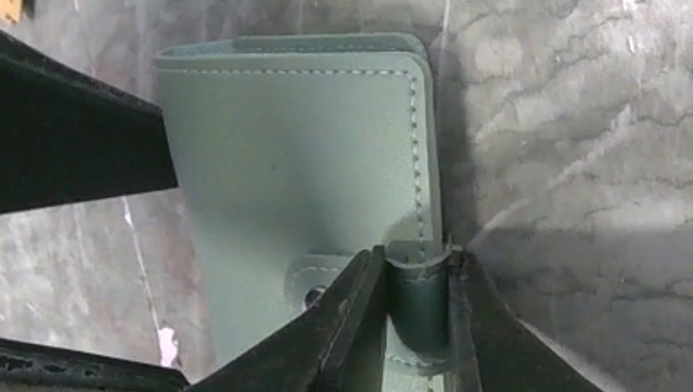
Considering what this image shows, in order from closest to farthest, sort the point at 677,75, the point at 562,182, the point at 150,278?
the point at 677,75 < the point at 562,182 < the point at 150,278

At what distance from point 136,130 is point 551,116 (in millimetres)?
107

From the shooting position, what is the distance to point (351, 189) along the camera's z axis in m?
0.155

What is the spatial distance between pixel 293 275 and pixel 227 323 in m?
0.034

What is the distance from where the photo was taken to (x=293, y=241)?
6.75 inches

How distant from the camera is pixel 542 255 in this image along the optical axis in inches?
5.41

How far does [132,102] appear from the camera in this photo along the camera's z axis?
0.626 ft

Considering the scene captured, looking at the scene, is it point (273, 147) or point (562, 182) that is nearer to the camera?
point (562, 182)

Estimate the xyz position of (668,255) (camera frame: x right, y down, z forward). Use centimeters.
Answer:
(5.2, 1.0, 11.8)

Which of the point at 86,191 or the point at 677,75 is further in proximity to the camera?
the point at 86,191

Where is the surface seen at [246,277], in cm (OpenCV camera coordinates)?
(-2.3, 1.9, 18.5)

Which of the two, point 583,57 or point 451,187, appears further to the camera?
point 451,187

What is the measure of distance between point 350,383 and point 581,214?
0.057 metres

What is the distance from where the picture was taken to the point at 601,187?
0.408 feet

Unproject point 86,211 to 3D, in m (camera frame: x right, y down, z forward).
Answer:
(-0.087, 0.005, 0.277)

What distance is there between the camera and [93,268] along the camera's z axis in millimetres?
285

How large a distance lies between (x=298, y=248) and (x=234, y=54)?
0.044 meters

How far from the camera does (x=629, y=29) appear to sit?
0.113m

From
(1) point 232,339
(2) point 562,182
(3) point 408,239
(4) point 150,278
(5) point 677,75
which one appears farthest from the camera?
(4) point 150,278

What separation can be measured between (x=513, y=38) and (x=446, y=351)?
0.060 m

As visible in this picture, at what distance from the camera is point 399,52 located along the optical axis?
139 mm

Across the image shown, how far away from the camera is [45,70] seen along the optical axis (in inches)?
7.22

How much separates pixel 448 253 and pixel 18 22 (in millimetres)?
197
